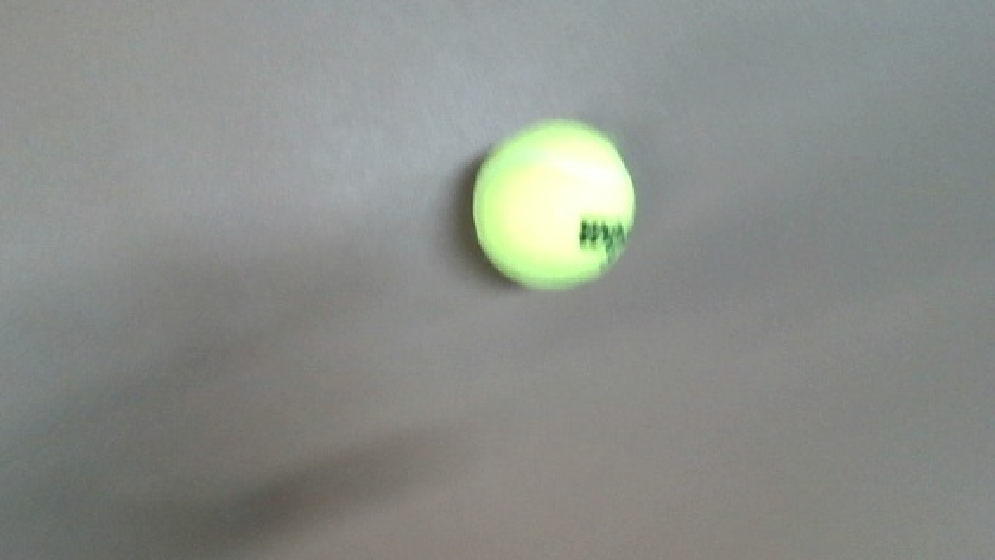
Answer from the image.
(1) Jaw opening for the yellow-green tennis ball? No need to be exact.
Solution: roughly 65 mm
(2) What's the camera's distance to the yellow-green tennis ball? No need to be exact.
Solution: Maybe 256 mm.
